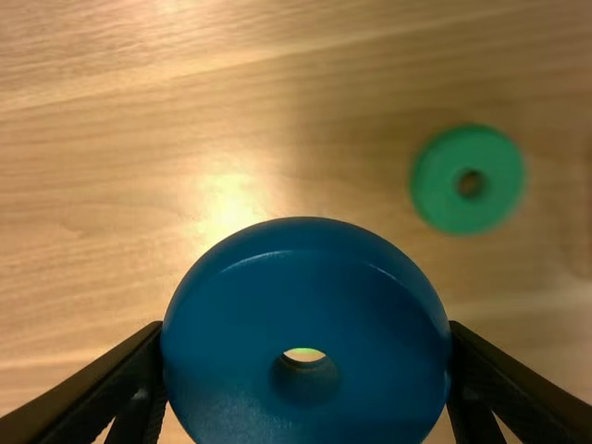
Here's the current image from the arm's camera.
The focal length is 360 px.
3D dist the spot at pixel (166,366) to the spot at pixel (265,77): 15.3 cm
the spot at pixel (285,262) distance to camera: 7.3 cm
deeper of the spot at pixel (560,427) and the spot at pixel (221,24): the spot at pixel (221,24)
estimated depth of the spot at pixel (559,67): 18.0 cm
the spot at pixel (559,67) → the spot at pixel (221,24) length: 17.2 cm
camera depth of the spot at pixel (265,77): 18.8 cm
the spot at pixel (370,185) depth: 20.1 cm
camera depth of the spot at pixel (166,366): 7.9 cm
